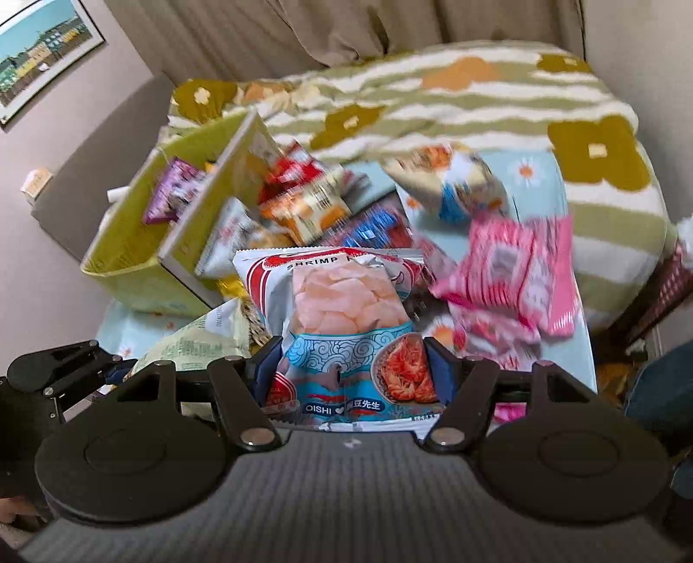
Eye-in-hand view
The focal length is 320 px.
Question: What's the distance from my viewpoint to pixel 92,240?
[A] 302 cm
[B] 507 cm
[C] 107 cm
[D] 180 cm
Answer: C

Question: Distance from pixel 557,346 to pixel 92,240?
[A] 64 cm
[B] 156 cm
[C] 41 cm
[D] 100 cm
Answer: B

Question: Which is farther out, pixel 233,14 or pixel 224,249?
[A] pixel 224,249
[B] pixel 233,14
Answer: B

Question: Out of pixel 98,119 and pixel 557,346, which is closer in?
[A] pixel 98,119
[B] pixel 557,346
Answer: B

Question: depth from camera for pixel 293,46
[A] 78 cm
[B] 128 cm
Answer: B

